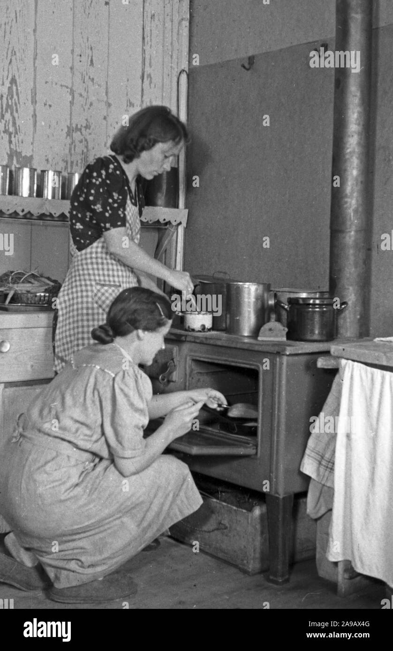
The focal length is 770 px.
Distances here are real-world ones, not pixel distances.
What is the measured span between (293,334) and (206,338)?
0.33m

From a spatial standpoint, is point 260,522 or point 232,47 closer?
point 260,522

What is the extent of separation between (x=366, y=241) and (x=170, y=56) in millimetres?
1659

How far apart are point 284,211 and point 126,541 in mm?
1719

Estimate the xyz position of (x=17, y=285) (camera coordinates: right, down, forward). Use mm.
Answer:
(-754, -167, 3227)

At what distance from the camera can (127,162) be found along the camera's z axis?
2.83 metres

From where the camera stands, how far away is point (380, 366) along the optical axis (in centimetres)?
242

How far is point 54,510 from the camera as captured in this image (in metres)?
2.36

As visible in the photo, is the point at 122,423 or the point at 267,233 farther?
the point at 267,233

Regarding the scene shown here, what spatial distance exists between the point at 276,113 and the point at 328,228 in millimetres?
635

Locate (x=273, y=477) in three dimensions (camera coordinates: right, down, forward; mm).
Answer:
(263, 518, 2607)

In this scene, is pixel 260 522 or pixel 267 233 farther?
pixel 267 233

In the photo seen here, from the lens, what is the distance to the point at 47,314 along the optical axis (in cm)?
317

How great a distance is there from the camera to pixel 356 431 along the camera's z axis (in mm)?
2396

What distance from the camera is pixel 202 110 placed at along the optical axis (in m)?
3.94

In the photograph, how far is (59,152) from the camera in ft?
11.8

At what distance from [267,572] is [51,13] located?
2619mm

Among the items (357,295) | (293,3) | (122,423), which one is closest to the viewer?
(122,423)

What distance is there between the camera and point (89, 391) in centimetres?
237

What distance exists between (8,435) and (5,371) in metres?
0.26

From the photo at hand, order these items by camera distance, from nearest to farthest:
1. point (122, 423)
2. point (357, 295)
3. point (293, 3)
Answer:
point (122, 423) → point (357, 295) → point (293, 3)

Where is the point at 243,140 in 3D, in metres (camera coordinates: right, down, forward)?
(0.23, -0.90, 3.70)

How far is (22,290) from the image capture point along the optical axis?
3.20 meters
